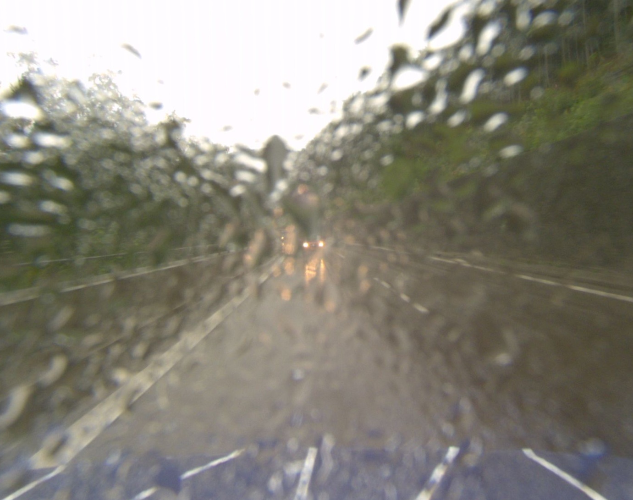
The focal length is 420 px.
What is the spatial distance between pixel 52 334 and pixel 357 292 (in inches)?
284

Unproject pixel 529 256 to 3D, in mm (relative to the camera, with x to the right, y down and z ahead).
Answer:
(7636, 211, 15093)

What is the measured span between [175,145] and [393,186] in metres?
36.0

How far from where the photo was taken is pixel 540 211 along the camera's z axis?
591 inches

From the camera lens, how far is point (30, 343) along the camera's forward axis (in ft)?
17.0

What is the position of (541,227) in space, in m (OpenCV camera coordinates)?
(7.96, -0.83, 14.84)

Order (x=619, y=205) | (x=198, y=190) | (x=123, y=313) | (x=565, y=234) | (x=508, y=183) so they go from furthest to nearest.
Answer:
1. (x=198, y=190)
2. (x=508, y=183)
3. (x=565, y=234)
4. (x=619, y=205)
5. (x=123, y=313)

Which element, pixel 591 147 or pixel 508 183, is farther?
pixel 508 183

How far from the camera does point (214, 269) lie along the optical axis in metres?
14.6

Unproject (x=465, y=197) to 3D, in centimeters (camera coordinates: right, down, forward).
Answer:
(829, -291, 2321)

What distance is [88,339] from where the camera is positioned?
6.45 m

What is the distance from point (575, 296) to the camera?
9.84m

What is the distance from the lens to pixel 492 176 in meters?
20.6

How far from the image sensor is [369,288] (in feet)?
41.2

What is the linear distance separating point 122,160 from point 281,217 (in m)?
20.4

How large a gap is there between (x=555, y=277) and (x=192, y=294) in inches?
411

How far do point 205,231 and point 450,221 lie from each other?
1963 cm

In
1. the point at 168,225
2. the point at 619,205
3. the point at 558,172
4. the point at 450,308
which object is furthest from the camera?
the point at 168,225

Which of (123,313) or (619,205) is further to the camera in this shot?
(619,205)

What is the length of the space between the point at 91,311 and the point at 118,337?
23.4 inches

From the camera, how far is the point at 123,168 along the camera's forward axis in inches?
960

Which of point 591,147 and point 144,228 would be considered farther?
point 144,228

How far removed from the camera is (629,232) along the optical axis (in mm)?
10637
